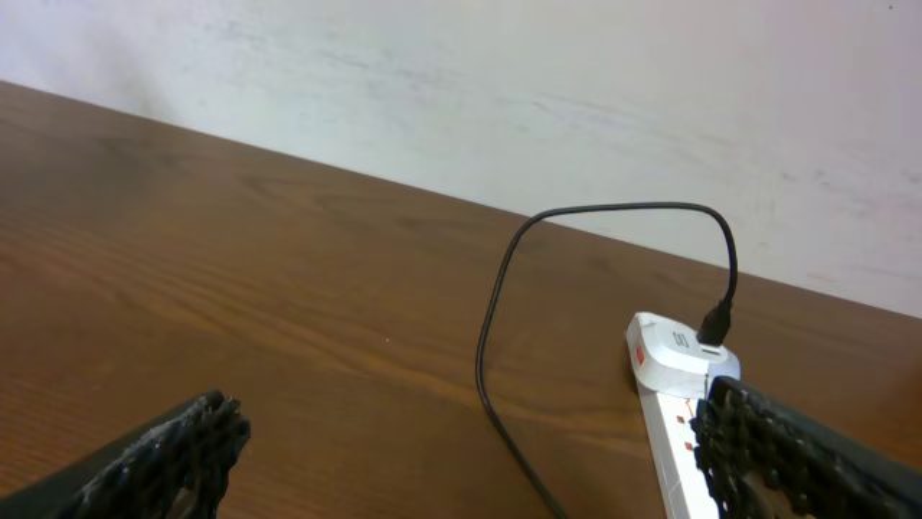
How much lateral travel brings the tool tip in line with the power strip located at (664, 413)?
right 5.6 in
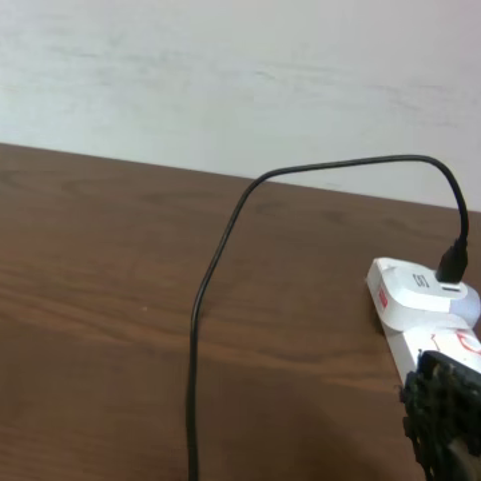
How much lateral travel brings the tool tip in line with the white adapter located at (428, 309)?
right 7.0 in
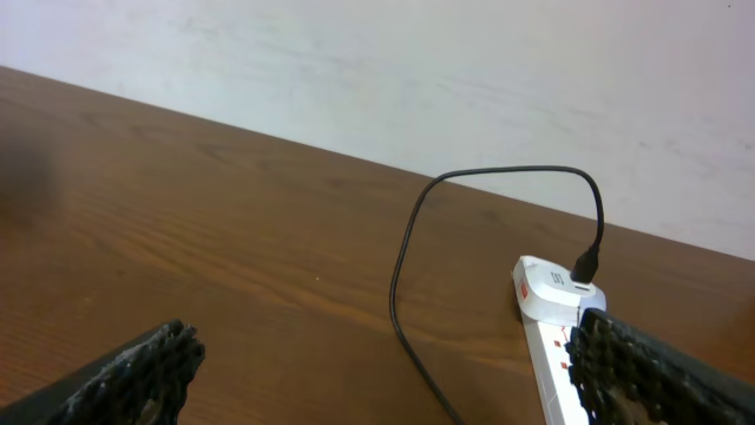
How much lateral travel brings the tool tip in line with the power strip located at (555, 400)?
right 5.2 in
